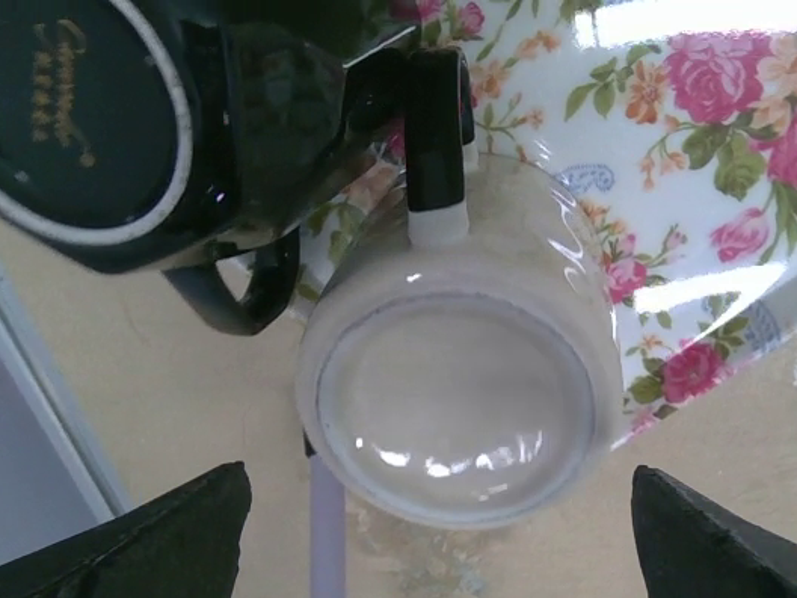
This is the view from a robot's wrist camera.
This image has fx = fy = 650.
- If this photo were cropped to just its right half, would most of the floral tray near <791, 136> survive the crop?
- yes
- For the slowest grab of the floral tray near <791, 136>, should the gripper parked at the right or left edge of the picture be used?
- left
